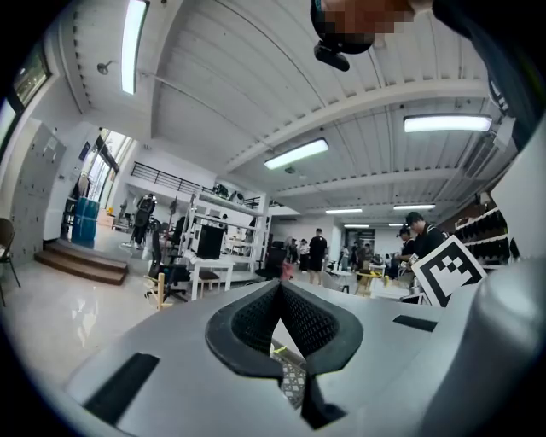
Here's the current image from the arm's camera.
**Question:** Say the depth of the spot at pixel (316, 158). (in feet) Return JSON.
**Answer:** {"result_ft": 7.6}

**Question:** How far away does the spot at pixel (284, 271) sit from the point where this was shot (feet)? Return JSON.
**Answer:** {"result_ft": 9.7}

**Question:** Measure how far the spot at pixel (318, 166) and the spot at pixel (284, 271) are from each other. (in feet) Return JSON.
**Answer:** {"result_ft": 8.3}

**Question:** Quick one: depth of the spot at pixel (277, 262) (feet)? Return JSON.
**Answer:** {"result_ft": 9.5}

